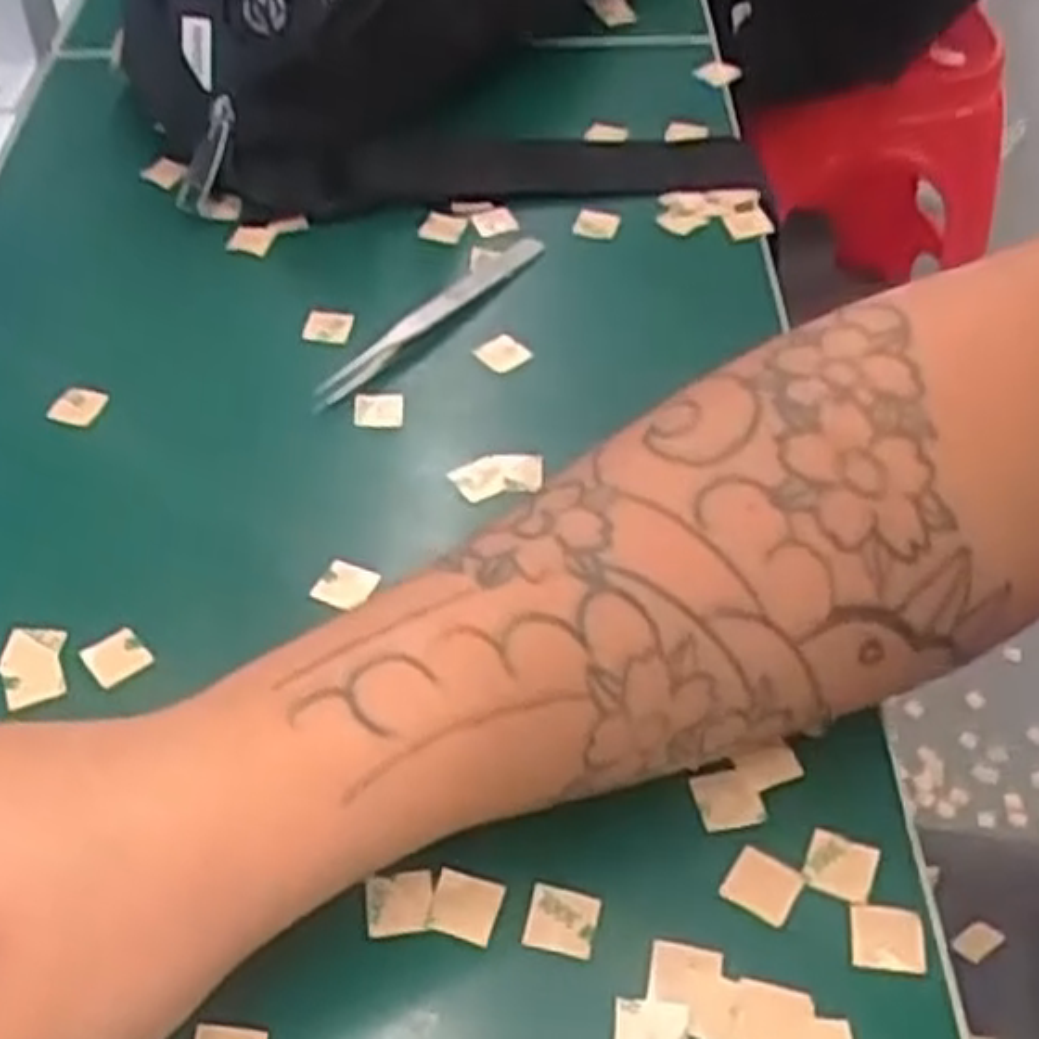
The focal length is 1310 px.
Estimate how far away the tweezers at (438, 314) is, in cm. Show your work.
Opposite edges: (315, 400), (534, 238)
Physical size across the view ≈ 9.3 cm
Size in the image = √((534 − 315)² + (400 − 238)²) = 272 px
Distance = focal length × physical size / size in the image = 1310 × 9.3 / 272 = 44.8 cm
